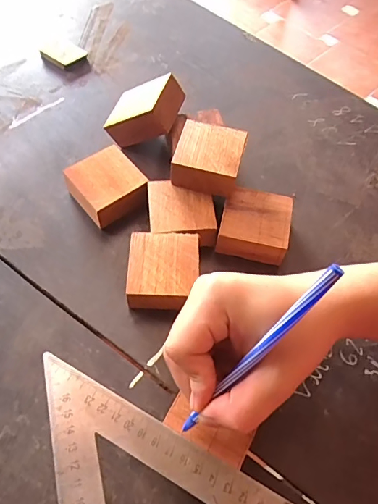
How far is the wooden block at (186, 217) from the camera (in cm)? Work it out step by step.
Edges: (149, 213), (215, 213)
True size parallel to the image plane: about 5.8 cm
Size in the image = 215 - 149 = 66 px
Focal length: about 420 px
Depth = focal length * true size / size in the image = 420 * 5.8 / 66 = 36.9 cm
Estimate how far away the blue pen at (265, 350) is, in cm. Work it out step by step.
Edges: (340, 266), (182, 431)
True size parallel to the image plane: about 12.5 cm
Size in the image = sqrt((340 - 182)^2 + (431 - 266)^2) = 228 px
Depth = focal length * true size / size in the image = 420 * 12.5 / 228 = 23.0 cm
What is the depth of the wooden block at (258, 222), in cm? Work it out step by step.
Edges: (221, 219), (290, 234)
True size parallel to the image plane: about 6.1 cm
Size in the image = sqrt((290 - 221)^2 + (234 - 219)^2) = 71 px
Depth = focal length * true size / size in the image = 420 * 6.1 / 71 = 36.1 cm
